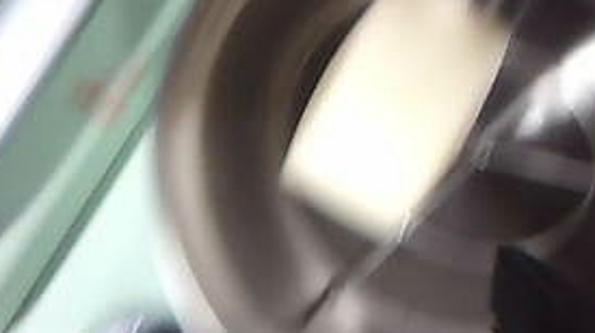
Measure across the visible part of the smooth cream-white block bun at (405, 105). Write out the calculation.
True span ≈ 3.6 cm
Endpoints: (331, 63), (467, 140)
Span in the image = sqrt((467 - 331)^2 + (140 - 63)^2) = 156 px
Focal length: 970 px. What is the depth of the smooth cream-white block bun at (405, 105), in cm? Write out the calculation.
Distance = focal length * true span / span in the image = 970 * 3.6 / 156 = 22.4 cm
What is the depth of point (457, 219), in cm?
26.7
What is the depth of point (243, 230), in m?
0.233
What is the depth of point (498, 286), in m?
0.121
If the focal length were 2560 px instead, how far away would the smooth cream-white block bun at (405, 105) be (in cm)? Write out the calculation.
Distance = focal length * true span / span in the image = 2560 * 3.6 / 156 = 59.1 cm
